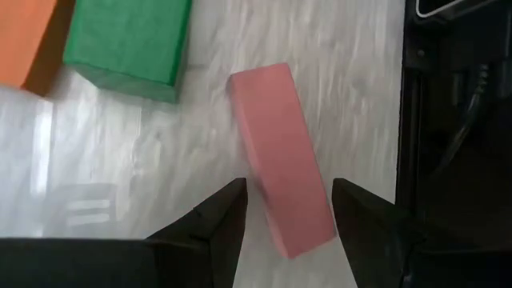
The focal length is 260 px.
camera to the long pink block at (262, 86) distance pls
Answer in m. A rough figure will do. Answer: ~0.11 m.
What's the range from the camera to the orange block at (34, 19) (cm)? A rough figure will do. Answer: ~8 cm.
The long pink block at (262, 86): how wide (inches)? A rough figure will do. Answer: ~1 in.
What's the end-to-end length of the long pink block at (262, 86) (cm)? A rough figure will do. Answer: ~8 cm.
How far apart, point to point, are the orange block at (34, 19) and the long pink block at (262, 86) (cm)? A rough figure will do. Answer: ~8 cm.
